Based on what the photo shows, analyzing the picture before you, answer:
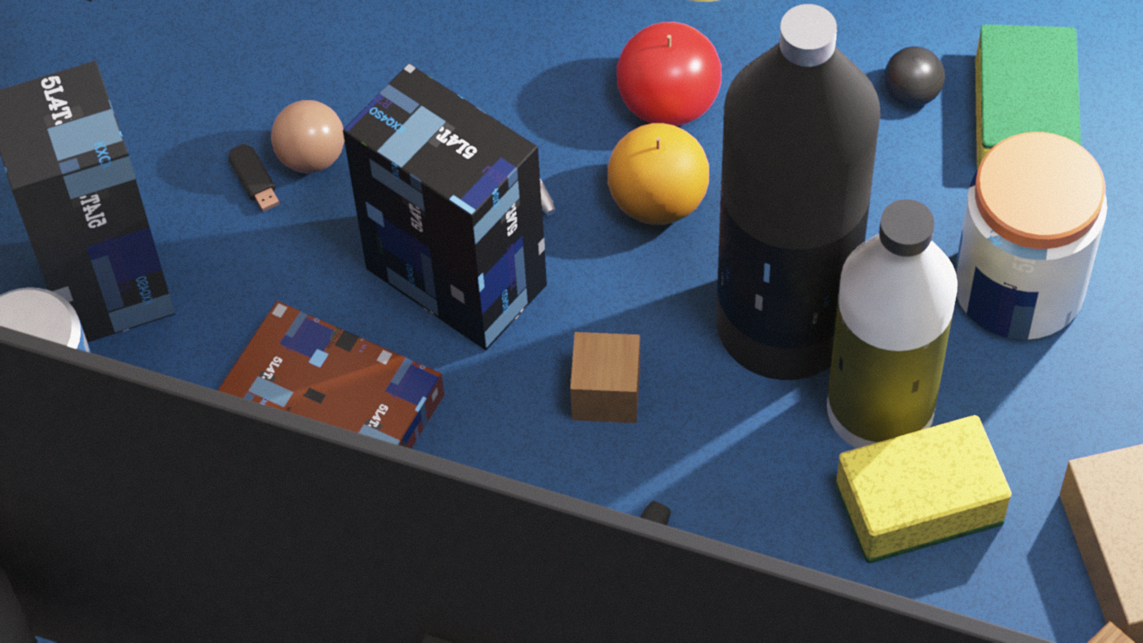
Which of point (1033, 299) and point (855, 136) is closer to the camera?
point (855, 136)

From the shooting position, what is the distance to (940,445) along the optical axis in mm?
1668

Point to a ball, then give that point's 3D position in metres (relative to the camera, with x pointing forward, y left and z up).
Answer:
[307,136], at (1.792, 0.171, 0.119)

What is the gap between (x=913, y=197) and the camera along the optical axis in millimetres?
1808

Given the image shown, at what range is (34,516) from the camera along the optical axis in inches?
55.23

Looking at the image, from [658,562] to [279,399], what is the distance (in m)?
0.56

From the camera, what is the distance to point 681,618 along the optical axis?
1.24 meters

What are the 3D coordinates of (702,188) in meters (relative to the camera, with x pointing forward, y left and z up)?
(1.772, -0.084, 0.085)

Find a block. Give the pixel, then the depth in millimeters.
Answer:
[605, 377], 1699 millimeters

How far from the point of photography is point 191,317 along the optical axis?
69.91 inches

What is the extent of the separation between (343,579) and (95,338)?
486mm

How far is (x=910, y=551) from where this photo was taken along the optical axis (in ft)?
5.50

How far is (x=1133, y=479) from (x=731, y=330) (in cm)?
26.1

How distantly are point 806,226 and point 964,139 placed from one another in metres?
0.28

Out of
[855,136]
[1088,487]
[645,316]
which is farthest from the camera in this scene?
[645,316]

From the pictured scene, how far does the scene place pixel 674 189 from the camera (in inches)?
69.16

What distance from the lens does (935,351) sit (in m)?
1.62

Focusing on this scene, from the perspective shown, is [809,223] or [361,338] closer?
[809,223]

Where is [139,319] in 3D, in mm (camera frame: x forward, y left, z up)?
(1766, 275, 1)
